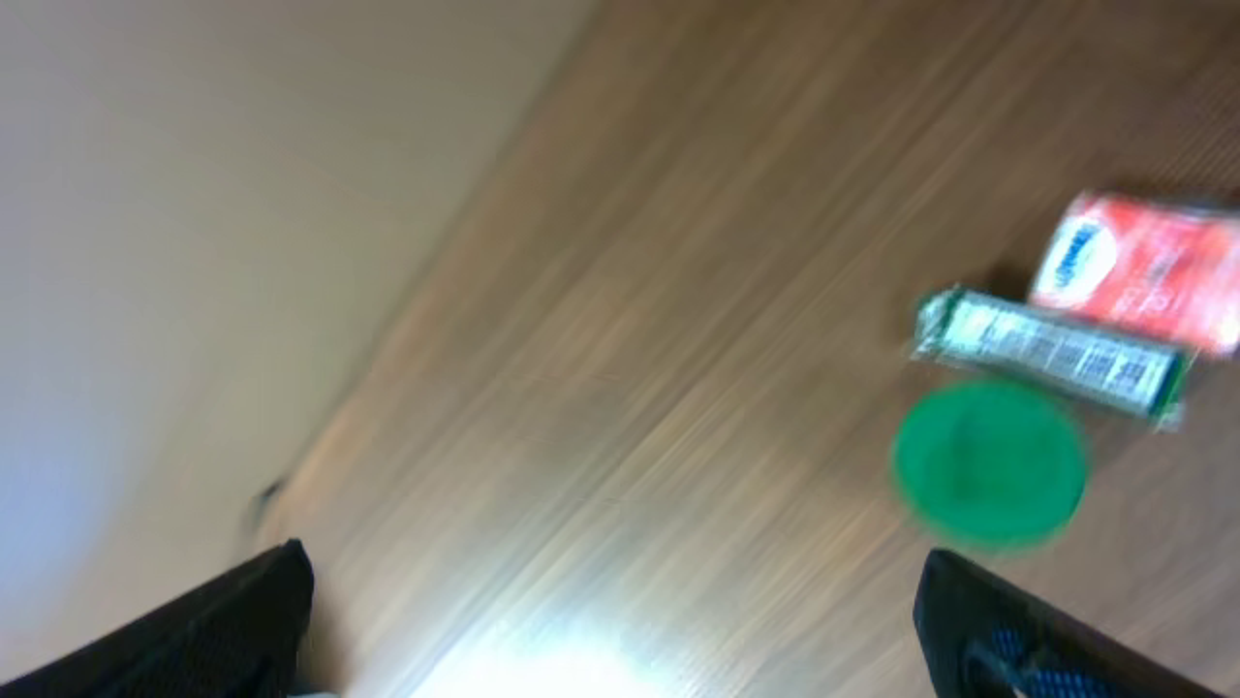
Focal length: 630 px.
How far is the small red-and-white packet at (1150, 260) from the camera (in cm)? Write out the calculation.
True size: about 5.7 cm
Opposite edges: (1131, 330), (1165, 206)
Size in the image = sqrt((1165 - 1131)^2 + (330 - 206)^2) = 129 px
Depth = focal length * true size / size in the image = 630 * 5.7 / 129 = 27.8 cm
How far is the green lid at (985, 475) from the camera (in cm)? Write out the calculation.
True size: about 7.6 cm
Opposite edges: (965, 537), (1016, 385)
Size in the image = sqrt((1016 - 965)^2 + (537 - 385)^2) = 160 px
Depth = focal length * true size / size in the image = 630 * 7.6 / 160 = 29.9 cm
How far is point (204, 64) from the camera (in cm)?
33.9
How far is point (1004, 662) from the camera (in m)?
0.074
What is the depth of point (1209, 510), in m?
0.265
